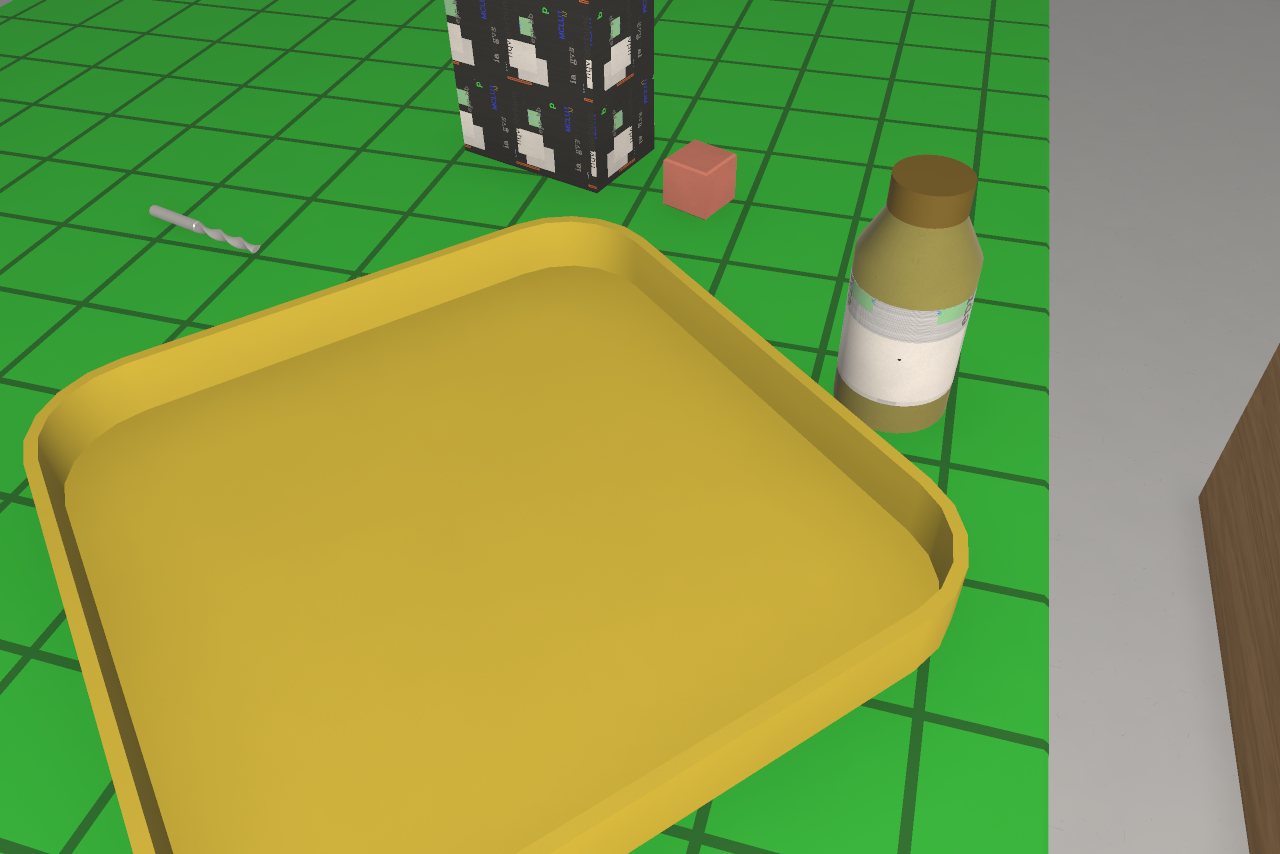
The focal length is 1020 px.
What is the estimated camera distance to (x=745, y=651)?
0.341m

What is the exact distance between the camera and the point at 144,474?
40.5cm

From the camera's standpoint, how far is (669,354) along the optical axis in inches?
17.95

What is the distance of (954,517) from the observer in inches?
13.75

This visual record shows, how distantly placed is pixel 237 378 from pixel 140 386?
0.128 ft

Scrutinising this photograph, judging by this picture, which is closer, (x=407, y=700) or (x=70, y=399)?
(x=407, y=700)

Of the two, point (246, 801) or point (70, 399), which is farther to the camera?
point (70, 399)

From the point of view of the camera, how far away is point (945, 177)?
1.198ft

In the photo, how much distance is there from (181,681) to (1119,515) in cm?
114.5

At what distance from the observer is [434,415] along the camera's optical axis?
0.428m

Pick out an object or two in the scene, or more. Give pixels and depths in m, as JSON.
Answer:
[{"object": "cube", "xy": [699, 179], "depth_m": 0.528}]

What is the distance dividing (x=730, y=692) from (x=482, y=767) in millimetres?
81

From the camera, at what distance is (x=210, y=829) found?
298 millimetres

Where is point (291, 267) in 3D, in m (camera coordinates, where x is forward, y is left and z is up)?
(0.515, 0.176, 0.081)

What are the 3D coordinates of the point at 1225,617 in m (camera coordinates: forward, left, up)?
(1.083, -0.622, -0.202)

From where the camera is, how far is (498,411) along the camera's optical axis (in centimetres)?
43.0

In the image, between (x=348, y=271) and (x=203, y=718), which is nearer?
(x=203, y=718)

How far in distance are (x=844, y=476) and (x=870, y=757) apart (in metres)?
0.118
